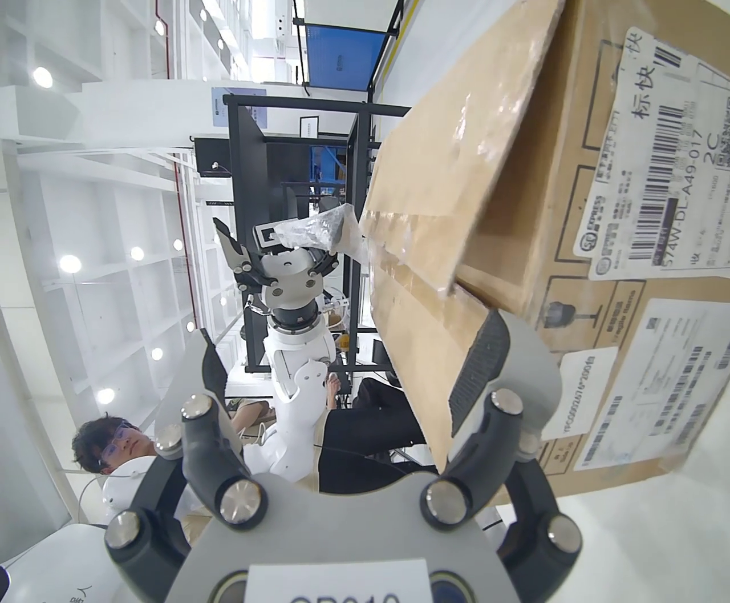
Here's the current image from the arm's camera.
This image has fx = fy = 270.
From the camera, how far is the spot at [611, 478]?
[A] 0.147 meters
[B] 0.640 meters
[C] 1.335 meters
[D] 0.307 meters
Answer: A
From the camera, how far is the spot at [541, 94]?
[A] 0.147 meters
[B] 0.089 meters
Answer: B
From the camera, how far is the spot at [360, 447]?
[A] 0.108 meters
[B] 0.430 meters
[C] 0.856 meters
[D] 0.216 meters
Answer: C
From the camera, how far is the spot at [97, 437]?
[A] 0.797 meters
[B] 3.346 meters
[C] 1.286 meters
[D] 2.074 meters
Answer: A
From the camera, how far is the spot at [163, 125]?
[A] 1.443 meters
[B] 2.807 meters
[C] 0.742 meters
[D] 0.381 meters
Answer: B
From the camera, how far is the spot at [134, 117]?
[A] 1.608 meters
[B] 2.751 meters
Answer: B
